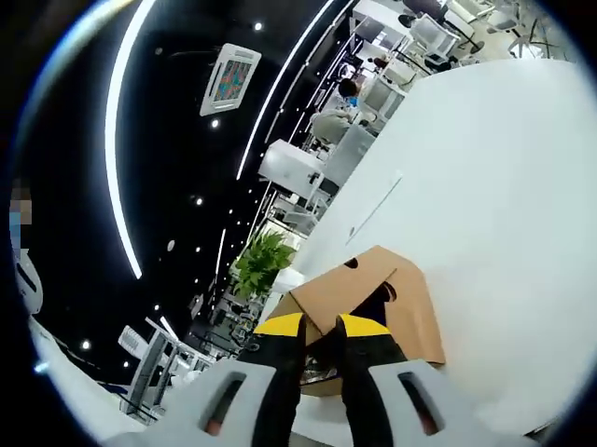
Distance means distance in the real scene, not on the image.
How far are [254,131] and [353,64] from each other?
2.564 meters

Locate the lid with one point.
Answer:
[358, 284]

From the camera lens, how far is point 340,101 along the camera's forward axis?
5234 millimetres

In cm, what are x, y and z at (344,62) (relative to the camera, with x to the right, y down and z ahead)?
(52.5, -276.7, 240.0)

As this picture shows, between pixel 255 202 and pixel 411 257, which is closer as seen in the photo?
pixel 411 257

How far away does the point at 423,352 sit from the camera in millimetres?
131

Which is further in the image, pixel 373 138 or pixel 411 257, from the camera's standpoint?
pixel 373 138

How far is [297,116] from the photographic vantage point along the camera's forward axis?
6014mm

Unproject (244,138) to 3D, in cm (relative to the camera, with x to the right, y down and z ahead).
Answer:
(-149.9, -197.8, 383.1)

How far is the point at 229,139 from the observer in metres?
3.354

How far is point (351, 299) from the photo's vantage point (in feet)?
0.502

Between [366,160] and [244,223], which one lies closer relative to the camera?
[366,160]

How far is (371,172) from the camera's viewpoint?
773mm

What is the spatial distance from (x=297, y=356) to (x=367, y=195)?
671 mm

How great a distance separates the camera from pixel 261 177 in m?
6.097

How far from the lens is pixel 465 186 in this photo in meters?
0.241

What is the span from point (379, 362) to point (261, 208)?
21.571ft

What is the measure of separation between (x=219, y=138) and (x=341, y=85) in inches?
92.79
